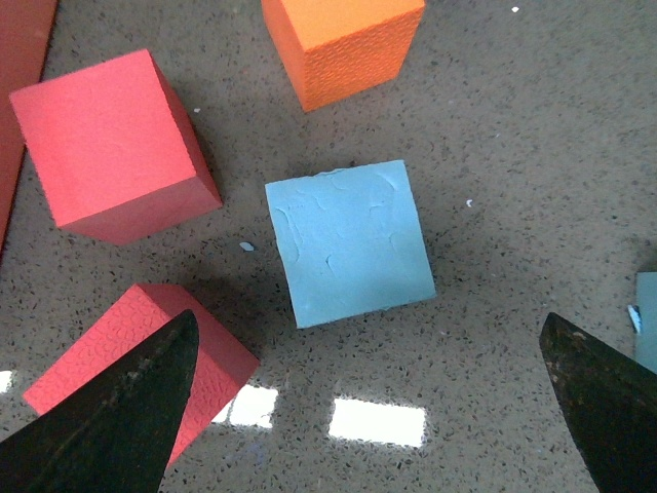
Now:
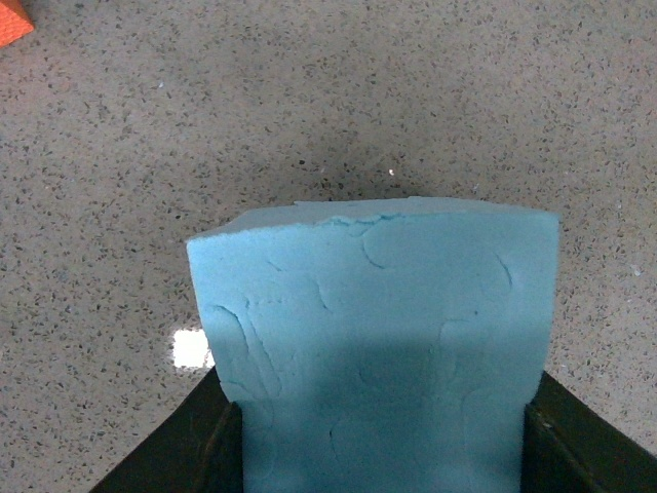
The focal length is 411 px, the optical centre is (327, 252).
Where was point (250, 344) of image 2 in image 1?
moved
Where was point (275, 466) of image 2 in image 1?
moved
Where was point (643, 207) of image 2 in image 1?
out of view
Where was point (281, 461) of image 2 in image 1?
moved
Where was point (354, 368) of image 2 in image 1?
moved
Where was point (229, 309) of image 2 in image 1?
moved
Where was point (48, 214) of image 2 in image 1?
hidden
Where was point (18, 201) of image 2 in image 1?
hidden
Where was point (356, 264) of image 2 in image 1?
moved
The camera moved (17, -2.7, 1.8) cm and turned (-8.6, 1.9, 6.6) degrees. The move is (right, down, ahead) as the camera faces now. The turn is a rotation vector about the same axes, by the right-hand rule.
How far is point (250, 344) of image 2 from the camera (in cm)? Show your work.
In image 1: it moved, so can't triangulate
Depth by eye: about 6.9 cm
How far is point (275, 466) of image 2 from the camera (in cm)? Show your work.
In image 1: it moved, so can't triangulate
Depth by eye: about 7.3 cm
